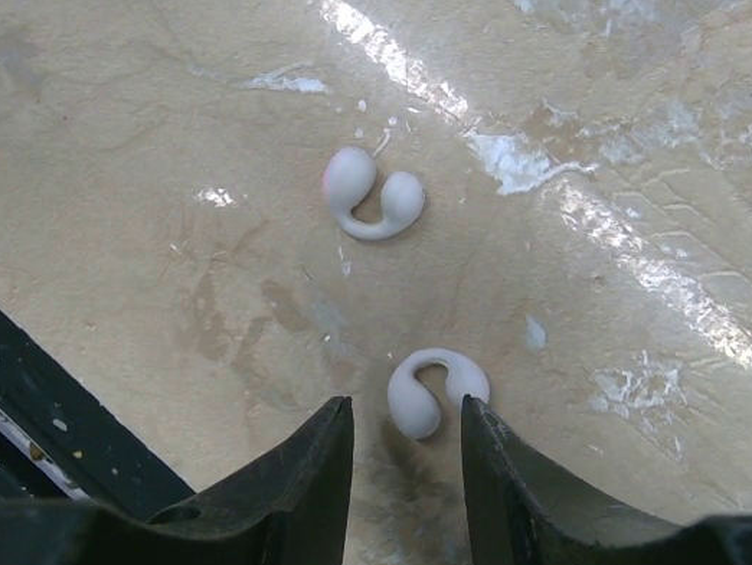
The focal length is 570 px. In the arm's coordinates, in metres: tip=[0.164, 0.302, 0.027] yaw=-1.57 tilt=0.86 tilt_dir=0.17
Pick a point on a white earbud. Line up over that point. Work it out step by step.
White earbud: at (349, 175)
Where the gripper would land: (410, 405)
Gap right in the picture ≈ -0.015 m
Gap up in the picture ≈ 0.062 m
Picture right, in the arm's axes = (cos(yaw), sin(yaw)) = (cos(-1.57), sin(-1.57)) = (0.001, -1.000)
Picture up, in the arm's axes = (-sin(yaw), cos(yaw)) = (1.000, 0.001)
Move = gap right × picture right + gap up × picture up = -0.015 × (0.001, -1.000) + 0.062 × (1.000, 0.001) = (0.062, 0.015) m
New position = tip + move = (0.164, 0.302) + (0.062, 0.015) = (0.226, 0.317) m
Length of the move = √(0.062² + 0.015²) = 0.064 m
Lined up before moving (within 0.02 m)? 0.064 ≥ 0.02, so no
